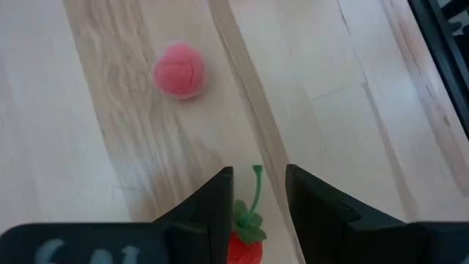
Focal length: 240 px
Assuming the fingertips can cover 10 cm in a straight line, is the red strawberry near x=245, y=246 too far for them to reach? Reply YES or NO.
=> NO
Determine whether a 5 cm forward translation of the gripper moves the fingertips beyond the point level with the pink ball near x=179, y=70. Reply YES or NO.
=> YES
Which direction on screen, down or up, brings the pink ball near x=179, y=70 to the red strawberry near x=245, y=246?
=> Down
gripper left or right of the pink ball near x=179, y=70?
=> Right
